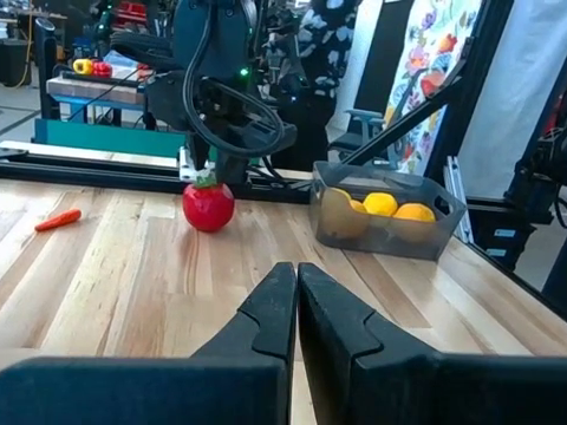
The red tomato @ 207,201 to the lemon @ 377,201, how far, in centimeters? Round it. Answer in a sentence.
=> Taking depth into account, the red tomato @ 207,201 and the lemon @ 377,201 are 26 centimeters apart.
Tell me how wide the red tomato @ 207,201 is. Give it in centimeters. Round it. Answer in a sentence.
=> The red tomato @ 207,201 is approximately 6 centimeters in width.
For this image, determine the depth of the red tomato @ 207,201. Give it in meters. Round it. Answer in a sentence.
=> Measured from the camera, the red tomato @ 207,201 is 0.48 meters away.
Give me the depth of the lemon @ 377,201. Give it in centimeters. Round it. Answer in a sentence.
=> From the viewpoint of this photo, the lemon @ 377,201 is 57 centimeters away.
